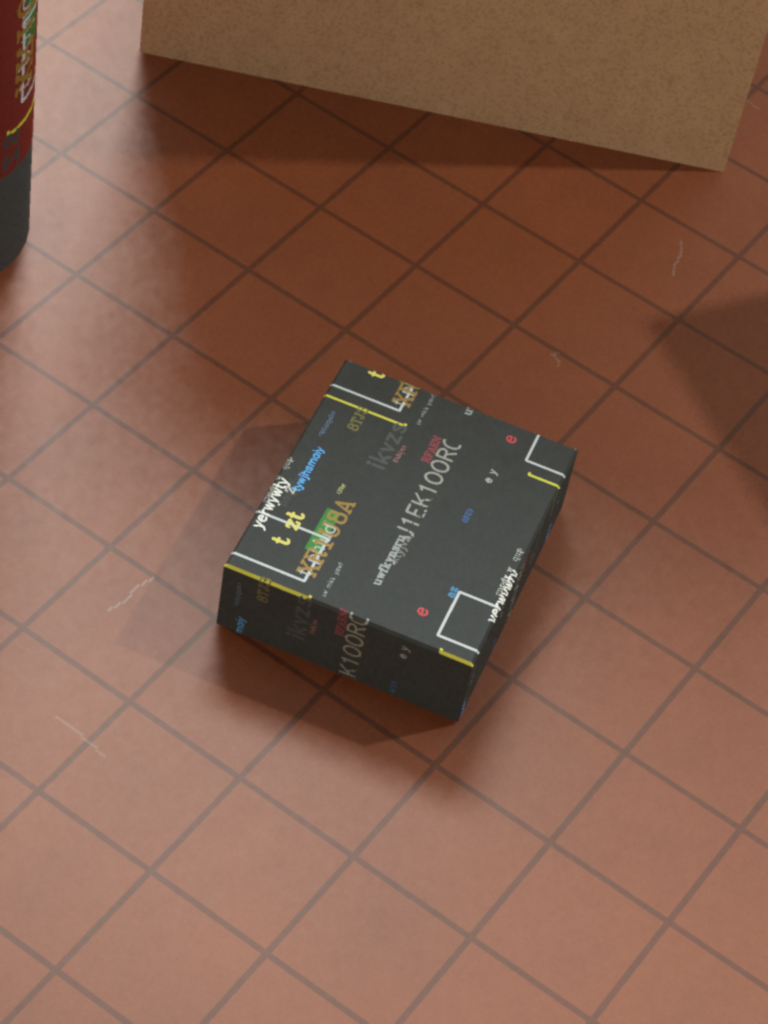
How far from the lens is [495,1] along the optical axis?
858mm

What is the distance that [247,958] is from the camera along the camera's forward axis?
0.685 metres

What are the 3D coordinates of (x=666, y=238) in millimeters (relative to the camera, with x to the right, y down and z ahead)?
(92, -89, 873)

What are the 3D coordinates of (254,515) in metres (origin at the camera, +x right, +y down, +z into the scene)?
(-0.036, 0.001, 0.742)

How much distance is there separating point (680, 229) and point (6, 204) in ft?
0.730

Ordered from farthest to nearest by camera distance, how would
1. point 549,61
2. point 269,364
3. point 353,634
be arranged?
point 549,61, point 269,364, point 353,634

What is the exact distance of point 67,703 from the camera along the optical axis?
727 millimetres

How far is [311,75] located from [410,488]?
0.199m

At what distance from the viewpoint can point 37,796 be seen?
27.84 inches

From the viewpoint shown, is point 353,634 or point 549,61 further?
point 549,61

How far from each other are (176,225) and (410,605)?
0.182 meters

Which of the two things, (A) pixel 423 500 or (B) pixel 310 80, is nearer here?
(A) pixel 423 500

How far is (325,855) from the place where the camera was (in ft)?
2.320

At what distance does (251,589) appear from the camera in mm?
732

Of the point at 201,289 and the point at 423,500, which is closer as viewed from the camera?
the point at 423,500

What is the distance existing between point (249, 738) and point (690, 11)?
28.5 centimetres

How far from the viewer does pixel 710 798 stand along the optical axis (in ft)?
2.410

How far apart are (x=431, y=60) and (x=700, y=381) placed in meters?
0.144

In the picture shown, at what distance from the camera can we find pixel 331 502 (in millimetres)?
748

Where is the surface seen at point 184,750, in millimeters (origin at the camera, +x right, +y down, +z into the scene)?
(-54, 64, 722)

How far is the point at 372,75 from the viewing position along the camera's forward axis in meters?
0.889

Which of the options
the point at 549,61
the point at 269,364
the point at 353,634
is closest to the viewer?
the point at 353,634

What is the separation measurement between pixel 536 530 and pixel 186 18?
9.42 inches
